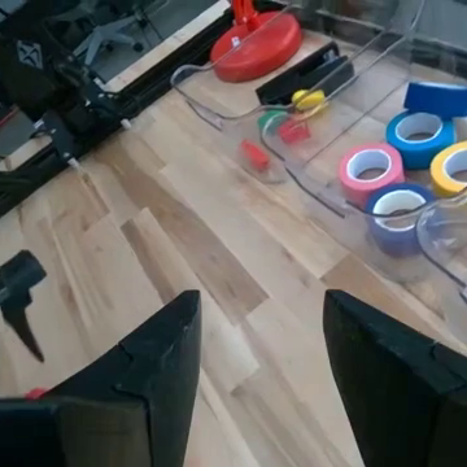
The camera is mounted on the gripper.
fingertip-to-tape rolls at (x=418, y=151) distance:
34.5 centimeters
